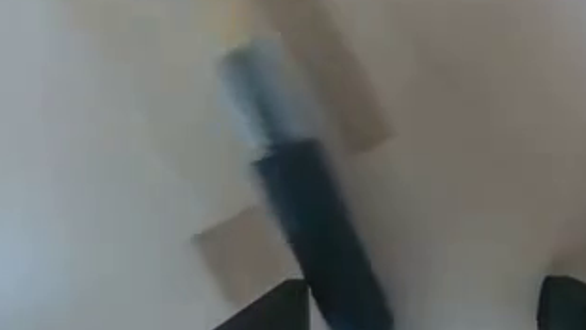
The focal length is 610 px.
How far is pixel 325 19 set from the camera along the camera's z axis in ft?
0.299

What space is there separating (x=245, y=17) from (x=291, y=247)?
0.036 meters

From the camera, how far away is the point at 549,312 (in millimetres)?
94

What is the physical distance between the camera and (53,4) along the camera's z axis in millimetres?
100

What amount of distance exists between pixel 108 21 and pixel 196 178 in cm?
2.7

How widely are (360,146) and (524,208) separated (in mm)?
27

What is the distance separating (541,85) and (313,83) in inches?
1.33

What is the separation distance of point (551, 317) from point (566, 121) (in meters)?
0.032

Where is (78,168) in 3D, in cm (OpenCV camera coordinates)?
(-3.4, 0.1, 10.5)

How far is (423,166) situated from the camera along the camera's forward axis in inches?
3.64

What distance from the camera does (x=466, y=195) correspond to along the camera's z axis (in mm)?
92

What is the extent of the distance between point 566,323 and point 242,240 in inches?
2.10

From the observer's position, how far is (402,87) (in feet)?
0.298

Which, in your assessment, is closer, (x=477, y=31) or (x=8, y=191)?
(x=477, y=31)

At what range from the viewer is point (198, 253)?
103 millimetres

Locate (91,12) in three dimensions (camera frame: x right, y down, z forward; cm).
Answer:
(-3.0, -2.3, 9.9)

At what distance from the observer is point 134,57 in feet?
0.324

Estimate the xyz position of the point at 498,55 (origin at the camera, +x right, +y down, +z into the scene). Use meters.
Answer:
(0.030, -0.016, 0.087)

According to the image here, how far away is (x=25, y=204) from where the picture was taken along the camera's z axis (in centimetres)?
10.8
